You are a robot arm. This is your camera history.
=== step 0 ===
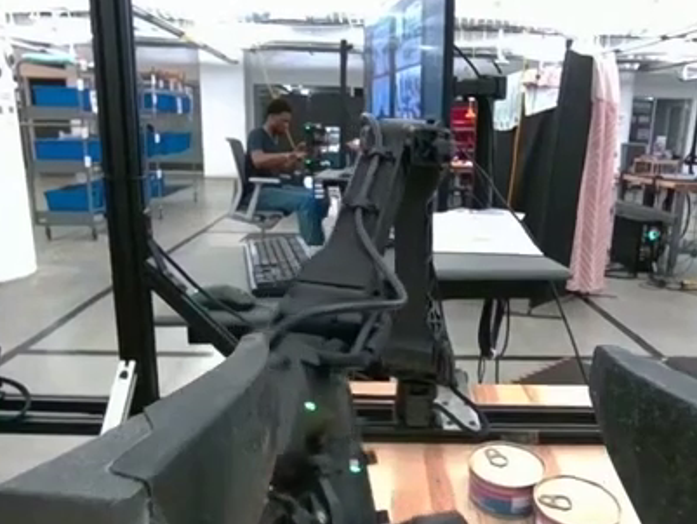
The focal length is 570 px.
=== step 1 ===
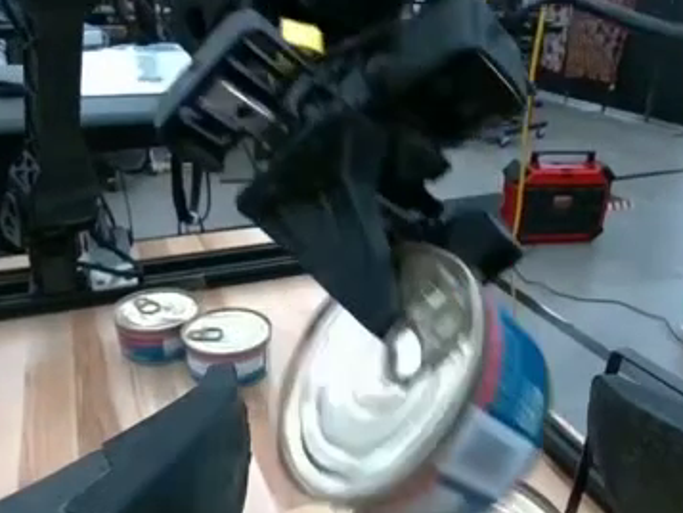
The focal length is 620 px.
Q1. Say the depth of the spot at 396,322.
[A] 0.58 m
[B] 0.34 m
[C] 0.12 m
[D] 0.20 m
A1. D

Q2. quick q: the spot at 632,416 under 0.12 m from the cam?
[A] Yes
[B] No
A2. A

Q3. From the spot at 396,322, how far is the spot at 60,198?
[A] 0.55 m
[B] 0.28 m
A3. A

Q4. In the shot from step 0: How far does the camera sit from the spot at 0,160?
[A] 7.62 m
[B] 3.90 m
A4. B

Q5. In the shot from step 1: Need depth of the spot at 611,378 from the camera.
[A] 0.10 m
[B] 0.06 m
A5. A

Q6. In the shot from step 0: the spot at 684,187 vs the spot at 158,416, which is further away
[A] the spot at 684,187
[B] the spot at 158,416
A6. A

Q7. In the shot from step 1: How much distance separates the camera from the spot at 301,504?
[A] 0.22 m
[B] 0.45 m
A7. B

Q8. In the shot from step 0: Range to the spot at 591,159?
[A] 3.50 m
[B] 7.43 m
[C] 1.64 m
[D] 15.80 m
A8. A

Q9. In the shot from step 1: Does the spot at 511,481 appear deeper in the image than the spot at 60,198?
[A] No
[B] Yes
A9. A

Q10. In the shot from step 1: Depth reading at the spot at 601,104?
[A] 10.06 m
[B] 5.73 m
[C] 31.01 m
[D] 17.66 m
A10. B

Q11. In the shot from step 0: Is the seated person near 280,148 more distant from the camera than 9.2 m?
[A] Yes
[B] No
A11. B

